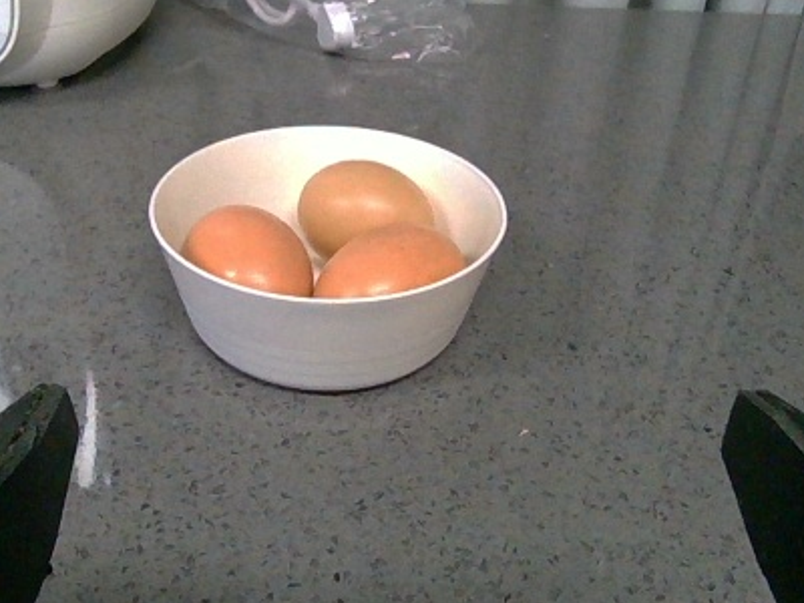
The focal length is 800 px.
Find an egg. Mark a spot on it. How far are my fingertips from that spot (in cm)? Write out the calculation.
Where the fingertips would meet: at (384, 410), depth ≈ 10.0 cm
Egg: at (236, 242), depth ≈ 25.6 cm
Forward = object depth - fingertip depth = 25.6 - 10.0 = 15.6 cm
Right of the fingertips ≈ -3.5 cm
Down from the fingertips ≈ -1.9 cm
Straight-line distance = sqrt(forward^2 + right^2 + down^2) = sqrt(15.6^2 + (-3.5)^2 + (-1.9)^2) = 16.1 cm
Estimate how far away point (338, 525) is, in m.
0.212
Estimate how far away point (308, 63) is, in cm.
53.3
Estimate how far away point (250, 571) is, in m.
0.200
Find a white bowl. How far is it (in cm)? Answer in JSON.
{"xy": [294, 342], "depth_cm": 23.4}
